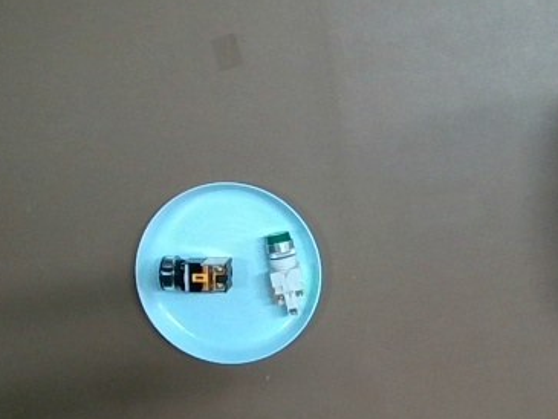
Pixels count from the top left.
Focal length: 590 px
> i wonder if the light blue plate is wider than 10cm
Yes
